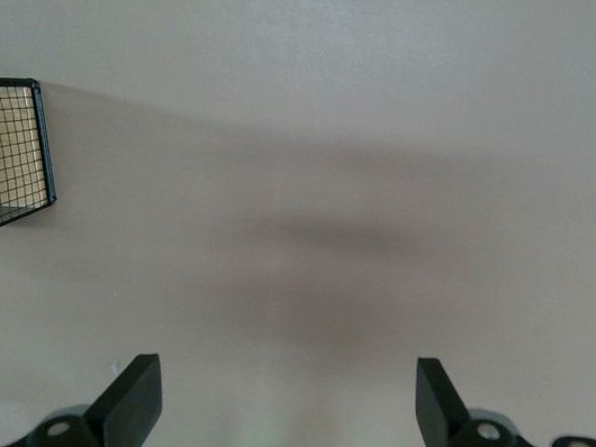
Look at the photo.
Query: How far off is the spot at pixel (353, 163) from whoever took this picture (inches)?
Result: 21.0in
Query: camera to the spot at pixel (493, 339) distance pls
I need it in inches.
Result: 23.3in
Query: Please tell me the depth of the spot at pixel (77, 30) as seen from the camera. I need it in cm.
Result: 51.5cm
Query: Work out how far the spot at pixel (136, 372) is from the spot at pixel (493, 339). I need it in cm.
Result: 56.7cm
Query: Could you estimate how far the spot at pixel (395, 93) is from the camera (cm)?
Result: 50.1cm
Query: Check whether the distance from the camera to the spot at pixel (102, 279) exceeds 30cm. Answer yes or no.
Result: yes
